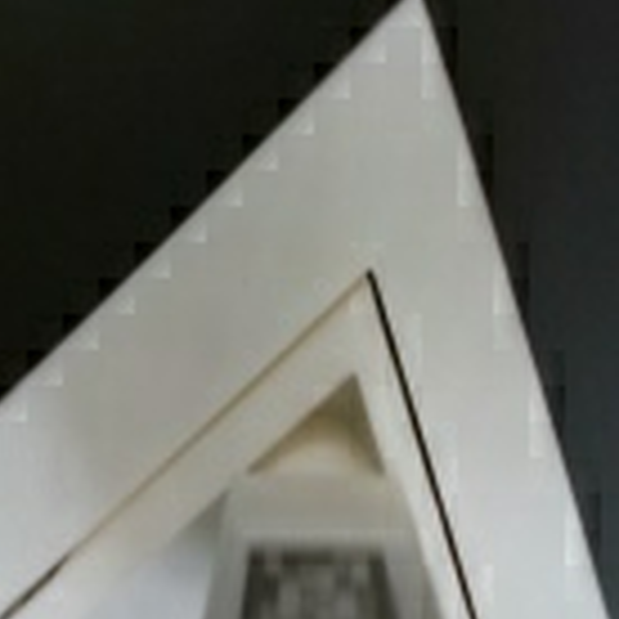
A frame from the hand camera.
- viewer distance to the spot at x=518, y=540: 12.6 cm
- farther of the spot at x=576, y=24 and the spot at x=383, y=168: The spot at x=576, y=24
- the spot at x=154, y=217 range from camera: 15.6 cm
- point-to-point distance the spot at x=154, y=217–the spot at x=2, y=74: 3.8 cm
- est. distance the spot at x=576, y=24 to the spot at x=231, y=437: 8.5 cm
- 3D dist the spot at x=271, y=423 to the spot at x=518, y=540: 4.5 cm
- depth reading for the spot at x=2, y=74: 15.6 cm
